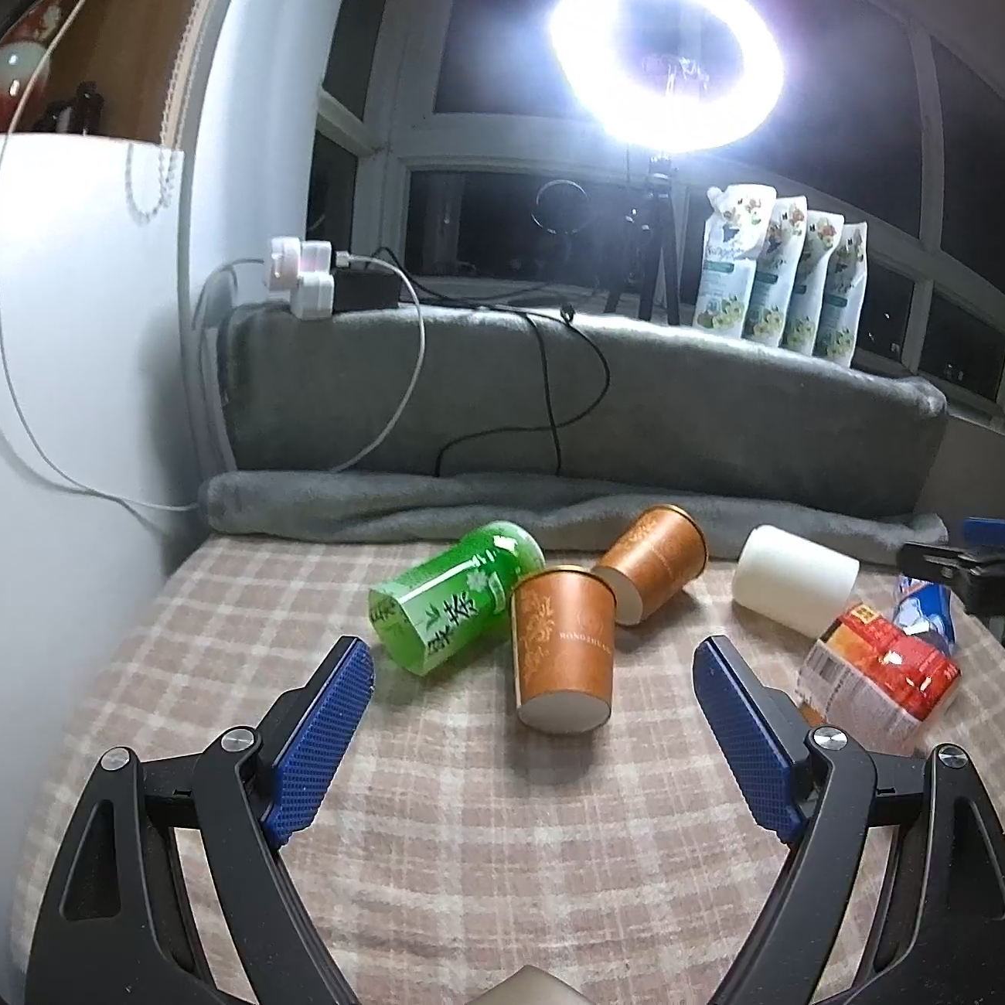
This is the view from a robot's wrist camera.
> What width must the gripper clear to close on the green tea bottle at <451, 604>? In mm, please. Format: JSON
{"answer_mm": 60}
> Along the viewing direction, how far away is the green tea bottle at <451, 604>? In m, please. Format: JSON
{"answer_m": 0.283}
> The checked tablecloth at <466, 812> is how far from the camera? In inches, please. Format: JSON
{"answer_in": 8.2}
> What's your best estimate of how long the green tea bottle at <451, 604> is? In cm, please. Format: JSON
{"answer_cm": 12.8}
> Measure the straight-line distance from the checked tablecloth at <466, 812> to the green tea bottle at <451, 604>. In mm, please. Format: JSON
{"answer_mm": 125}
